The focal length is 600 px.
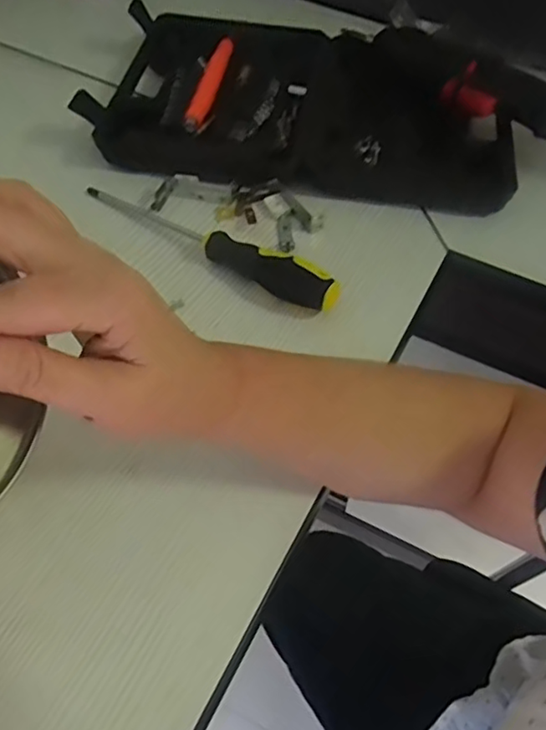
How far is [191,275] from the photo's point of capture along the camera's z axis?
0.45 m

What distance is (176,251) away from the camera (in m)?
0.46

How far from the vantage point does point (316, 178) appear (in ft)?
1.58

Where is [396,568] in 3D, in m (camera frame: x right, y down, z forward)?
(0.123, 0.202, 0.585)

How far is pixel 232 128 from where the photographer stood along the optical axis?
0.52 metres

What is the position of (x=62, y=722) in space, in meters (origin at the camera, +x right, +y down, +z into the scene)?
(-0.099, 0.169, 0.288)

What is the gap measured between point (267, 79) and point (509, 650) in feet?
1.79

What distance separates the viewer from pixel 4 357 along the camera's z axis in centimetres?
20.9

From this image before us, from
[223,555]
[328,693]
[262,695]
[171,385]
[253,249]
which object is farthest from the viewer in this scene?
[262,695]

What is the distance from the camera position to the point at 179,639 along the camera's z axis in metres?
0.31

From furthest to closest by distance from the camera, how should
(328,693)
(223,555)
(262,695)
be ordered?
(262,695), (328,693), (223,555)

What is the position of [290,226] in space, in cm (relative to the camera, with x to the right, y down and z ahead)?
(1.4, -10.8, 47.2)

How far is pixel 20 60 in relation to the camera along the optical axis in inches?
23.47

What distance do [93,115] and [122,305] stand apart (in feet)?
1.12

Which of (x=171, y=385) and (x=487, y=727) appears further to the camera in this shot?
(x=487, y=727)

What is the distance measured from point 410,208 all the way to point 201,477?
0.922 feet

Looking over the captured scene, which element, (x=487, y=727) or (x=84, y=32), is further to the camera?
(x=84, y=32)

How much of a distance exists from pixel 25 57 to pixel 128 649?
548 millimetres

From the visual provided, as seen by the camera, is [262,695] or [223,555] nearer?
[223,555]

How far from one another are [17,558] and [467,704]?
358 mm

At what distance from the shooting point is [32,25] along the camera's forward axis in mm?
645

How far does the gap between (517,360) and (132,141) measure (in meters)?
0.39

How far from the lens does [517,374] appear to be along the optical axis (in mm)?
570
